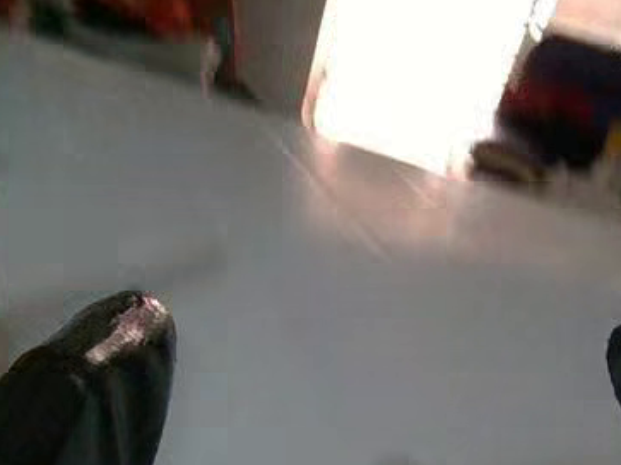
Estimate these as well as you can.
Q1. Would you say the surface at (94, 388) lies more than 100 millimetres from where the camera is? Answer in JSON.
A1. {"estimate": false}

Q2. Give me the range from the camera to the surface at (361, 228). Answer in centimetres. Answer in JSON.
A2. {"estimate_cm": 53.1}

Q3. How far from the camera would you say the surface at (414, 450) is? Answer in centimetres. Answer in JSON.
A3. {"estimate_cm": 27.8}

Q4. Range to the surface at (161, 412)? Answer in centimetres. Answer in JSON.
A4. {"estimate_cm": 9.2}

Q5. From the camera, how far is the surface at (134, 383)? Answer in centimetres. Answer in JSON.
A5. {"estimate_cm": 8.2}

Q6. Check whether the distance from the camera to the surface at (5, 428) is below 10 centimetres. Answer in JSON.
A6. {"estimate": true}

